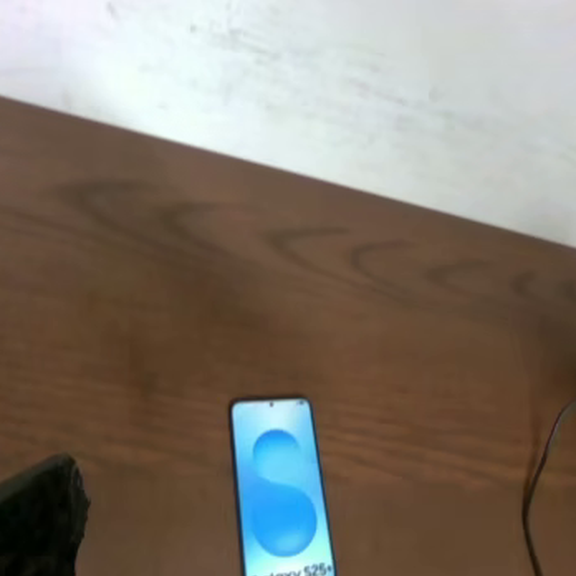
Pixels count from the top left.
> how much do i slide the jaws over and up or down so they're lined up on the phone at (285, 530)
left: 5.5 centimeters, down: 28.7 centimeters
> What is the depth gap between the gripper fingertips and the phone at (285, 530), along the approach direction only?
roughly 23.6 centimeters
